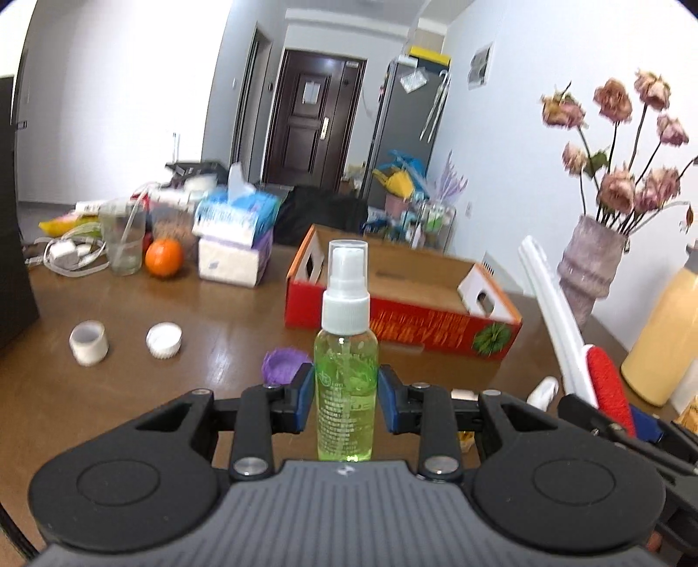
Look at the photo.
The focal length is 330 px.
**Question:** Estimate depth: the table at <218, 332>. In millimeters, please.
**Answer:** 382

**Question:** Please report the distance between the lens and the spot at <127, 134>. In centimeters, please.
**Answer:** 218.6

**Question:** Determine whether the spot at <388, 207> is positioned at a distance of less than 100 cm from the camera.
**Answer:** no

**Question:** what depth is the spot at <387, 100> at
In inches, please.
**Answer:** 103.3

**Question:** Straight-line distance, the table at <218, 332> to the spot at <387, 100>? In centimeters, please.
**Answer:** 292.1

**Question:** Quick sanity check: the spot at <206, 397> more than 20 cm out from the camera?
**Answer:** no

